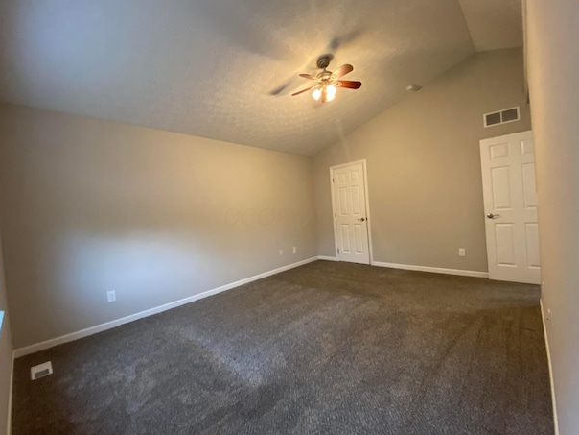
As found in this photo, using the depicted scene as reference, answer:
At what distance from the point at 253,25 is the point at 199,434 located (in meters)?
3.08

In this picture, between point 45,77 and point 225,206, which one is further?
point 225,206

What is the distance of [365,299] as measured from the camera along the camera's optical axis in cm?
332

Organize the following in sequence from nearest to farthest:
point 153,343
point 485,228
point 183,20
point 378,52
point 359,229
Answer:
point 183,20
point 153,343
point 378,52
point 485,228
point 359,229

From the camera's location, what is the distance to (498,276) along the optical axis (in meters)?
3.66

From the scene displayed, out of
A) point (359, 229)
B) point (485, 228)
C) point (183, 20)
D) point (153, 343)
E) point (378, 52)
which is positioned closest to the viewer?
point (183, 20)

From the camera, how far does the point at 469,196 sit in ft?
12.8

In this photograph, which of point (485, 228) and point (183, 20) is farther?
point (485, 228)

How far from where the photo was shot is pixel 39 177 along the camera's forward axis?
2573 mm

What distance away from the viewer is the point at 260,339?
2.47 metres

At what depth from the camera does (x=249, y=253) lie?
14.8ft

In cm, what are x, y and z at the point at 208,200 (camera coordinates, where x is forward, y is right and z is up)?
(393, -126, 27)

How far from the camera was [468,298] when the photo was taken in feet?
10.2

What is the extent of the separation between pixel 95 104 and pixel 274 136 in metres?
2.54

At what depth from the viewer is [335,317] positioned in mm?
2843

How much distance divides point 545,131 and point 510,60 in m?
3.02

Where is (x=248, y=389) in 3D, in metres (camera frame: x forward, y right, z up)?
(1.79, -0.29, -1.20)

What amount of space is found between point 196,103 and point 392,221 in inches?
147

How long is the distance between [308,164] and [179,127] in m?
3.01

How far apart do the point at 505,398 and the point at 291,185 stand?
4346 mm

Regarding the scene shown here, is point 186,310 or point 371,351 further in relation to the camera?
point 186,310

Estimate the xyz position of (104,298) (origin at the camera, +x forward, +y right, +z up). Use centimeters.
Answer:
(292, -214, -93)

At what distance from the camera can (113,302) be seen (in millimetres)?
2983
